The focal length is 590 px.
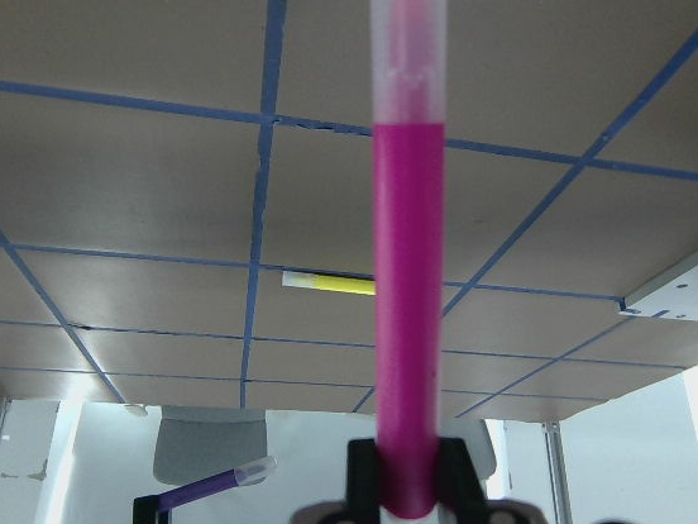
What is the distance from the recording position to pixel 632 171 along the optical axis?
17.91 inches

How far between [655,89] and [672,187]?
0.432 ft

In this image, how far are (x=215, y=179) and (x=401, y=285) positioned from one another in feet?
1.230

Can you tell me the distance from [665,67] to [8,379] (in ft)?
3.629

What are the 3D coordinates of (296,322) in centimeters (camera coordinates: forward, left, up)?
(77.0, 6.8, -7.9)

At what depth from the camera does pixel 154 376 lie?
1.022 m

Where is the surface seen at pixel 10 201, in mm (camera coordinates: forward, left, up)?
(510, 290, 51)

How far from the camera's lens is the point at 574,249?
1.883 feet

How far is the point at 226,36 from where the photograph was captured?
1.122ft

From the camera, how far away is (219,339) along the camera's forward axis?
0.839 meters

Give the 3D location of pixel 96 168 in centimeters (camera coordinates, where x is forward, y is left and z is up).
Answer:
(46.4, 19.7, 7.3)

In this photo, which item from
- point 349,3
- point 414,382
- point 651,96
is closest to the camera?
point 414,382

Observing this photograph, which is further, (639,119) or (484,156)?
(484,156)

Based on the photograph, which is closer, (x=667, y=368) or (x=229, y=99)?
(x=229, y=99)

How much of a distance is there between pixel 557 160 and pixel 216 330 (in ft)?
1.719

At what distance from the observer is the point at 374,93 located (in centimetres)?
12.0

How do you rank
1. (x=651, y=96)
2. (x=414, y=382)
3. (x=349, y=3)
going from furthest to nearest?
(x=651, y=96) > (x=349, y=3) > (x=414, y=382)

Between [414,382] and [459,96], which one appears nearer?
[414,382]

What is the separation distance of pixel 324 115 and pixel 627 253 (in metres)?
0.357

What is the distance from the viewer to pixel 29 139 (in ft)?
1.420

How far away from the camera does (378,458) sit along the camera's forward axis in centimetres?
14.4

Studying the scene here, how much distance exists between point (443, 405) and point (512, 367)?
293 mm

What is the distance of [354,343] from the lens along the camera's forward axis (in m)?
0.844
